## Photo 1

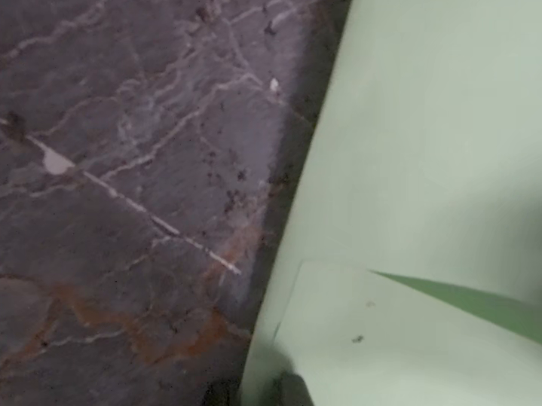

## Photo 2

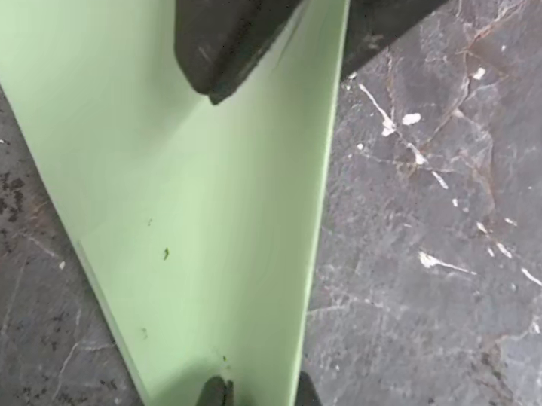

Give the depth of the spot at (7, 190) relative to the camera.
0.128 m.
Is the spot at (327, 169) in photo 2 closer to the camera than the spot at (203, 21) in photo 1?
No.
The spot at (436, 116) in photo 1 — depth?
0.084 m.
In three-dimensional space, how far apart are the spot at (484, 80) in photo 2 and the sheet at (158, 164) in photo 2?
0.084 m.
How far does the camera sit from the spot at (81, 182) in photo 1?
0.080 m.
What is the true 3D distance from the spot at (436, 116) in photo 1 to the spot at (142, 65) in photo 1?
0.048 m.
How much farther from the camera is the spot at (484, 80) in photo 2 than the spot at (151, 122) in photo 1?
0.047 m.
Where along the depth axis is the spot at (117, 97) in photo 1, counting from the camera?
0.076 m.
